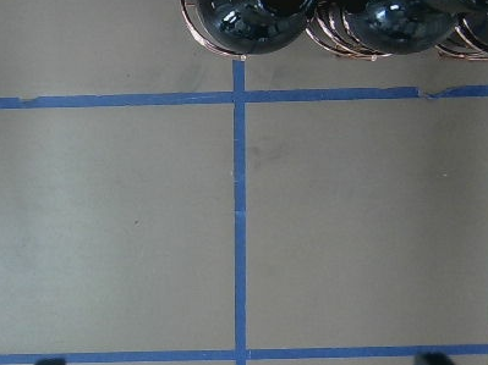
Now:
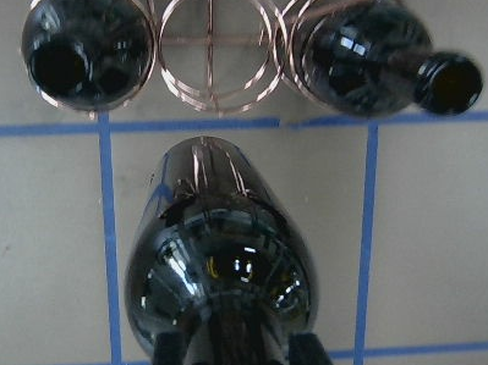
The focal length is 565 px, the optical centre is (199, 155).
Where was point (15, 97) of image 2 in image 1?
[153, 65]
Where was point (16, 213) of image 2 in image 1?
[147, 185]
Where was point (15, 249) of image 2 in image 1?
[143, 223]
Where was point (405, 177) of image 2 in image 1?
out of view
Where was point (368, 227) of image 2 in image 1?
out of view
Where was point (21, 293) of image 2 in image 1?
[146, 270]
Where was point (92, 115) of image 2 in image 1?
[228, 84]
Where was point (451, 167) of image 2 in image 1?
out of view
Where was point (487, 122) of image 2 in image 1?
out of view
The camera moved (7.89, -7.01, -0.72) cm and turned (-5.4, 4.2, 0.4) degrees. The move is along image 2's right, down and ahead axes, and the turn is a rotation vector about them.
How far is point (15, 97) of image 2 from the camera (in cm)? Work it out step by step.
Match in image 1: (153, 65)
Lens distortion: small
With the camera's turn undone = (153, 65) rotated by (5.4, -4.2, -0.4) degrees = (109, 9)
Shift in x = 109 − 15 = 94 px
Pixels from centre = 109 − 199 = -90 px
Depth = (focal length × move right − pixels from centre × move ahead) ÷ shift = (565 × 7.89 − (-90) × (-0.72)) ÷ 94 = (4457.85 − 64.8) ÷ 94 = 4393.05 ÷ 94 = 46.7 cm
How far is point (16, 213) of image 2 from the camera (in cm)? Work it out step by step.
Match in image 1: (147, 185)
Lens distortion: small
With the camera's turn undone = (147, 185) rotated by (5.4, -4.2, -0.4) degrees = (105, 132)
Shift in x = 105 − 16 = 89 px
Pixels from centre = 105 − 199 = -94 px
Depth = (focal length × move right − pixels from centre × move ahead) ÷ shift = (565 × 7.89 − (-94) × (-0.72)) ÷ 89 = (4457.85 − 67.68) ÷ 89 = 4390.17 ÷ 89 = 49.3 cm
